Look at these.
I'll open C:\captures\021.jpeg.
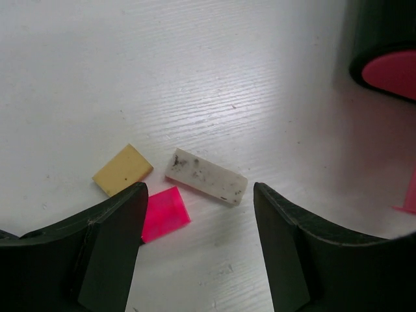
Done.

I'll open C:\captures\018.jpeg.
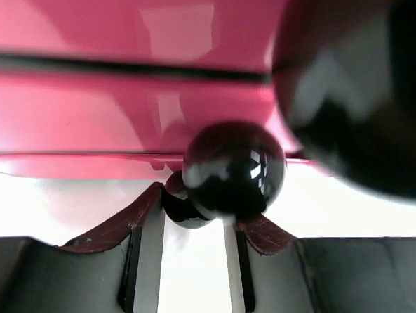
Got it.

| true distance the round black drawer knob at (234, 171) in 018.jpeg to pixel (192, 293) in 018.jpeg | 4 inches. |
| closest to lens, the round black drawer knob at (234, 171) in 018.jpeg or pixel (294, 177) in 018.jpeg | The round black drawer knob at (234, 171) in 018.jpeg. |
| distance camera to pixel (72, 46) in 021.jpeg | 7 inches. |
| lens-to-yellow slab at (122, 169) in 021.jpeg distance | 6 inches. |
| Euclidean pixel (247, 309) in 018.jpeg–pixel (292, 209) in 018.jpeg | 5 inches. |
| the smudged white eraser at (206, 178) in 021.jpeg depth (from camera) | 7 inches. |
